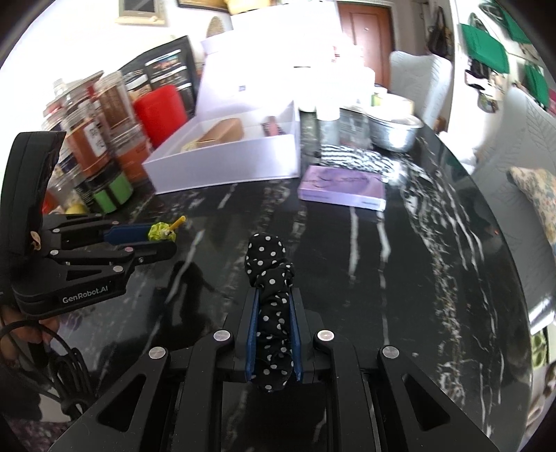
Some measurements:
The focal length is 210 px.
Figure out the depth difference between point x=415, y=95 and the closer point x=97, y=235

Approximately 305 mm.

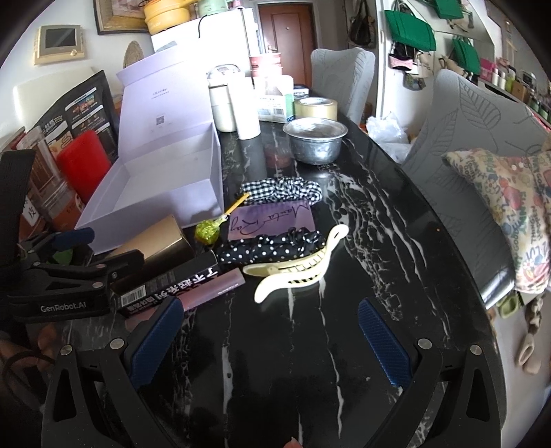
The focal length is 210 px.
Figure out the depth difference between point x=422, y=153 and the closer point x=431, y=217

Approximately 161 mm.

